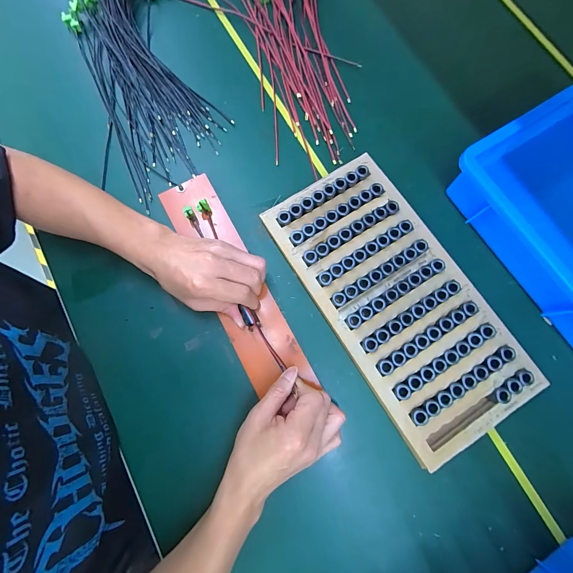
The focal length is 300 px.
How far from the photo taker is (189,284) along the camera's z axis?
0.304 meters

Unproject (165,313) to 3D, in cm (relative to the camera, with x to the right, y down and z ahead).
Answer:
(-15.7, 3.5, 38.2)

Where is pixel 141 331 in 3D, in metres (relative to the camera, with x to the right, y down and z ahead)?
(-0.187, 0.058, 0.381)

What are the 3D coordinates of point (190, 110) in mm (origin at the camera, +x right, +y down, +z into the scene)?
(-141, -258, 434)

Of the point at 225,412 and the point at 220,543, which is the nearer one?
the point at 220,543

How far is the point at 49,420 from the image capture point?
25.5cm

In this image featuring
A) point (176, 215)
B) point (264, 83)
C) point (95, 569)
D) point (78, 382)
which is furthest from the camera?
point (264, 83)

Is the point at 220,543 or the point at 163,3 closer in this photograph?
the point at 220,543

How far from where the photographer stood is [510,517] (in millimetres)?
327

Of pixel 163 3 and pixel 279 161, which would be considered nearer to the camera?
pixel 279 161

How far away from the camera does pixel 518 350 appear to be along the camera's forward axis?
1.136ft

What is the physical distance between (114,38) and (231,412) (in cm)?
55.1

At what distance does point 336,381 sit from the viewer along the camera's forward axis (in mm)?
364

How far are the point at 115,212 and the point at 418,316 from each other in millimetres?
376

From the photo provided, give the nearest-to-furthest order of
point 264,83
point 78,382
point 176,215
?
point 78,382
point 176,215
point 264,83

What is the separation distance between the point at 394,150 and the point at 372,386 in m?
0.333

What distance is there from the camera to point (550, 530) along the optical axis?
322mm

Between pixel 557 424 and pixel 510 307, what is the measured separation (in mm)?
147

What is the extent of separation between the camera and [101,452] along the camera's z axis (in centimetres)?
30.1

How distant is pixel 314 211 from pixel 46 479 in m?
0.368

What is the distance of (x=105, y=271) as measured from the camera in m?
0.382

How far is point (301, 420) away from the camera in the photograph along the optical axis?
285mm

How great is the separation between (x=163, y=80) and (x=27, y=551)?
537 millimetres
